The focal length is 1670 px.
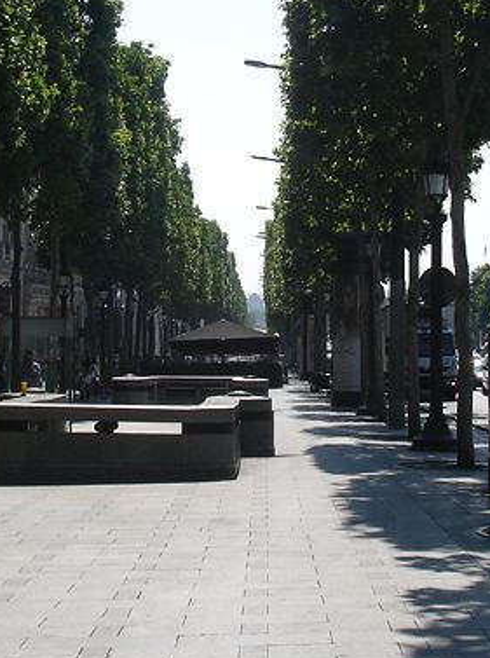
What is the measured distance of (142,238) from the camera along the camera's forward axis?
243ft

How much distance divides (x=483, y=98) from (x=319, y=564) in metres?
17.1

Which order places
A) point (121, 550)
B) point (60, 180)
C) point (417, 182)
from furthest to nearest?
1. point (60, 180)
2. point (417, 182)
3. point (121, 550)

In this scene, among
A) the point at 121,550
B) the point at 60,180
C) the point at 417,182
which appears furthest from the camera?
the point at 60,180

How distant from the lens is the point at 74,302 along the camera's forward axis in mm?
58633

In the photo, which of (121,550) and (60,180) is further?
(60,180)

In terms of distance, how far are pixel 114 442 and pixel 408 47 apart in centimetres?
900

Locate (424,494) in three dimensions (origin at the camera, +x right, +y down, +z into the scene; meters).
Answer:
(2.06, 1.89, 19.34)

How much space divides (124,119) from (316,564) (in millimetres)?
50571

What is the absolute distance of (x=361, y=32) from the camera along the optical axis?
87.0ft

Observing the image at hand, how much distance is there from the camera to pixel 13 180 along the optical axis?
42105 millimetres

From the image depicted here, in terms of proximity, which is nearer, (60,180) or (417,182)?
(417,182)

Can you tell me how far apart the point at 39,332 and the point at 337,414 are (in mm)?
13297

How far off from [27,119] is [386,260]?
15.1m

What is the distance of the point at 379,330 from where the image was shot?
45.7 meters

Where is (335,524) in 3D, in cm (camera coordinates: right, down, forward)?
(85, 182, 1574)

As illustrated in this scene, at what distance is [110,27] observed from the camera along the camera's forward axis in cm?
4995

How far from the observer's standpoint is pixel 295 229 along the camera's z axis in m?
61.3

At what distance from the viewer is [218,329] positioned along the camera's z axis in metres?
50.5

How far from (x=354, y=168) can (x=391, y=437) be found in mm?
7487

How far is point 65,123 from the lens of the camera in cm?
4447

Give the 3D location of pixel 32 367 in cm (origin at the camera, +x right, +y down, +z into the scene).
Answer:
(-713, 127, 5592)
